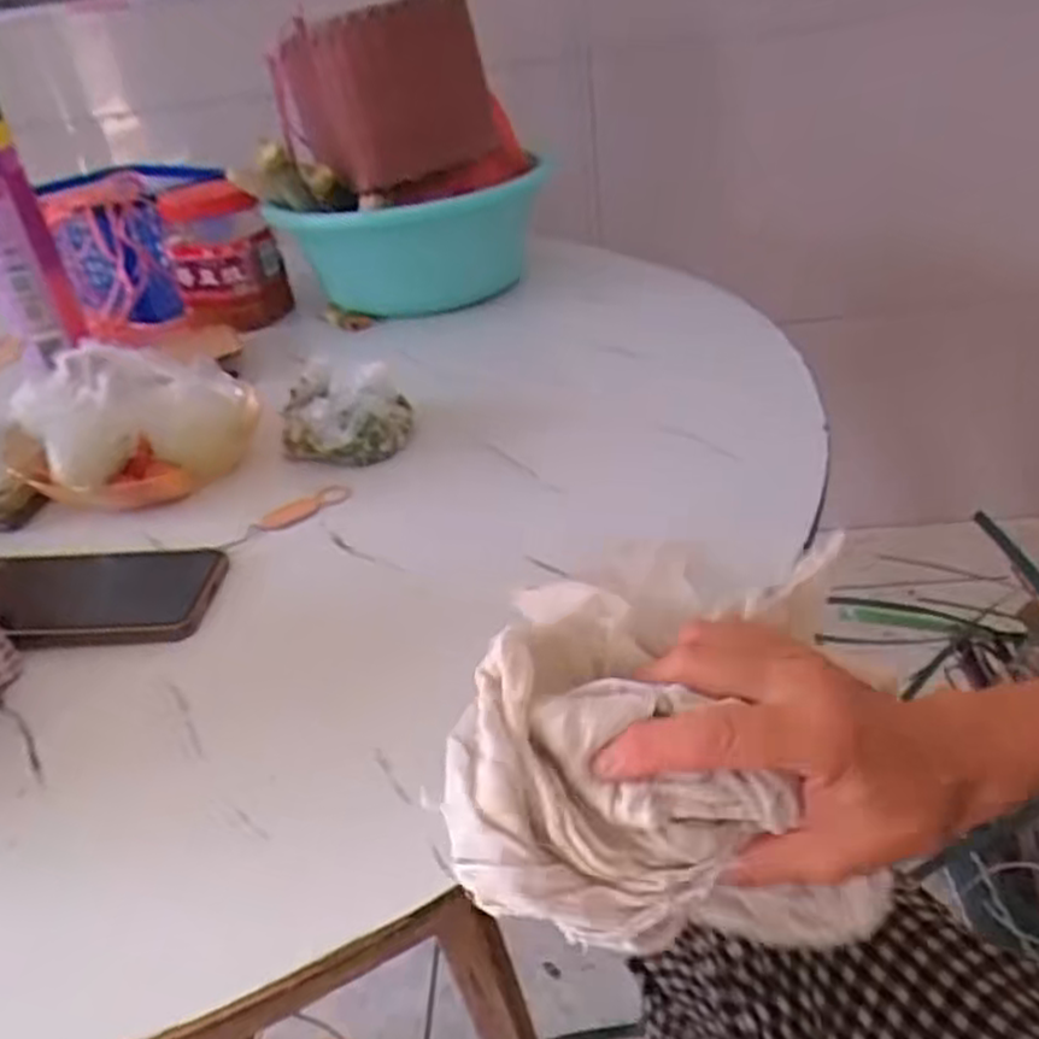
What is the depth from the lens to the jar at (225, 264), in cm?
92.5
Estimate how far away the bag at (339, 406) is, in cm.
62.0
